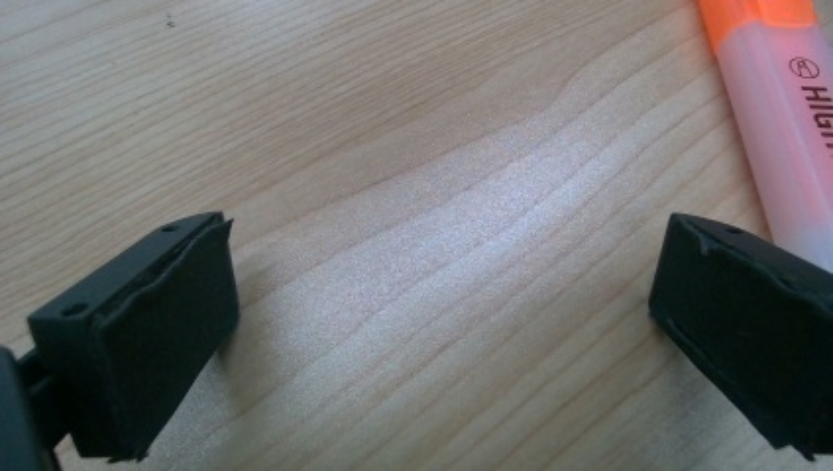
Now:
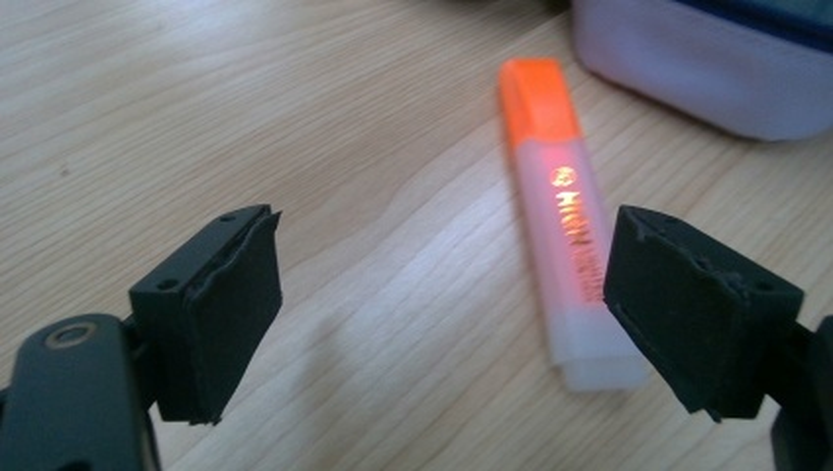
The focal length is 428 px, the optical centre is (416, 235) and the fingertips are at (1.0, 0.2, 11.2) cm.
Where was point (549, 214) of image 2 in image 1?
[791, 109]
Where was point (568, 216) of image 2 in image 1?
[818, 112]
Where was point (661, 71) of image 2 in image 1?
out of view
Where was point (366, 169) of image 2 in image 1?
[531, 51]
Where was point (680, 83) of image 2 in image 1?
out of view
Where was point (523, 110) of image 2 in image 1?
out of view
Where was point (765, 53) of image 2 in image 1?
out of view
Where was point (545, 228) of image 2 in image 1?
[781, 127]
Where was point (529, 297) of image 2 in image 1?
[749, 211]
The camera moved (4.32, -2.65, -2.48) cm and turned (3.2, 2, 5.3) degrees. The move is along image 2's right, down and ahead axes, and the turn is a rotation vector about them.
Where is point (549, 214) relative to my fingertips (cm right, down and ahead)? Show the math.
Same point in image 1: (791, 109)
Lens distortion: small
Without the rotation = (791, 109) rotated by (-3.2, -2, -5.3) degrees = (748, 106)
Disparity in x = 748 - 549 = 199 px
Pixels from centre = 748 - 416 = 332 px
Depth = (focal length × move right - pixels from centre × move ahead) / disparity = (428 × 4.32 - 332 × (-2.48)) / 199 = (1848.96 - (-823.36)) / 199 = 2672.32 / 199 = 13.4 cm
Right of the camera = (x - centre x) × depth / focal length = (549 - 416) × 13.4 / 428 = 4.2 cm
Down from the camera = (y - centre y) × depth / focal length = (214 - 235) × 13.4 / 428 = -0.7 cm
From the fingertips = (right, down, depth) - fingertips = (4.2, -0.7, 13.4) - (1.0, 0.2, 11.2) = (3.2, -0.9, 2.2) cm
Between the fingers? no
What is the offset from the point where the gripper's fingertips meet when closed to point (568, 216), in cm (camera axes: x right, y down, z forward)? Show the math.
Same point in image 1: (818, 112)
Lens distortion: small
Without the rotation = (818, 112) rotated by (-3.2, -2, -5.3) degrees = (773, 107)
Disparity in x = 773 - 568 = 205 px
Pixels from centre = 773 - 416 = 357 px
Depth = (focal length × move right - pixels from centre × move ahead) / disparity = (428 × 4.32 - 357 × (-2.48)) / 205 = (1848.96 - (-885.36)) / 205 = 2734.32 / 205 = 13.3 cm
Right of the camera = (x - centre x) × depth / focal length = (568 - 416) × 13.3 / 428 = 4.7 cm
Down from the camera = (y - centre y) × depth / focal length = (216 - 235) × 13.3 / 428 = -0.6 cm
From the fingertips = (right, down, depth) - fingertips = (4.7, -0.6, 13.3) - (1.0, 0.2, 11.2) = (3.7, -0.8, 2.1) cm
Between the fingers? no
